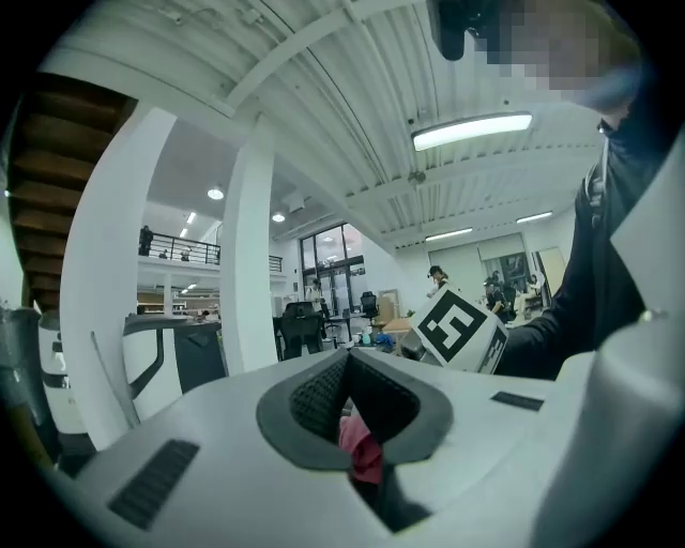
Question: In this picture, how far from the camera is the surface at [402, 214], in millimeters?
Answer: roughly 3164mm

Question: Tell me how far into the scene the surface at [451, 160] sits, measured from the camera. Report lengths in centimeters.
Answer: roughly 166.0cm

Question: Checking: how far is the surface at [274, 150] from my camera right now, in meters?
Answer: roughly 1.103m

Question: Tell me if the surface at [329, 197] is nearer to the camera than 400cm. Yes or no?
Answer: yes

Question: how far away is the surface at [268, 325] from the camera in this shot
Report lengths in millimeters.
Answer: roughly 831mm

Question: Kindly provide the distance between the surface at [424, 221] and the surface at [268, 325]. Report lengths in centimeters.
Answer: roughly 388.9cm

